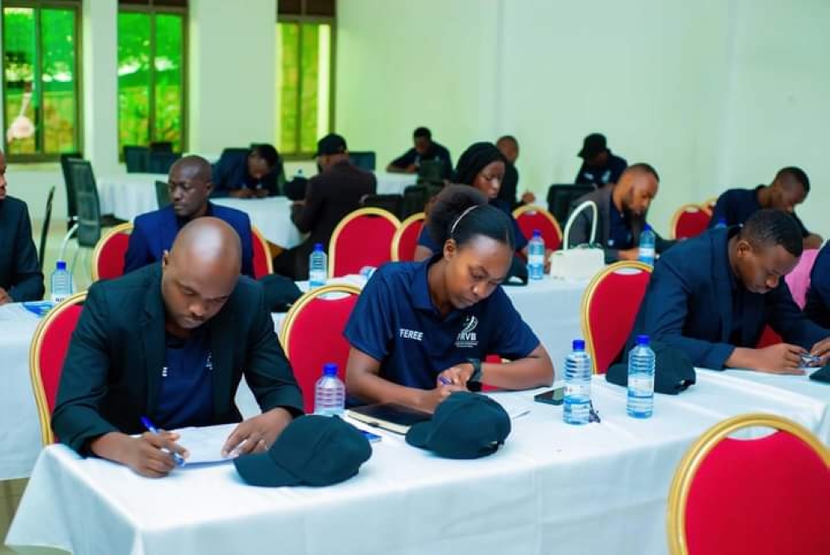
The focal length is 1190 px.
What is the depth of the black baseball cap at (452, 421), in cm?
265.4
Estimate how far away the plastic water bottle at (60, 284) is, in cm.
458.8
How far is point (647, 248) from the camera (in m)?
6.090
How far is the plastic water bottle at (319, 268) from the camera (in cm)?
516.8
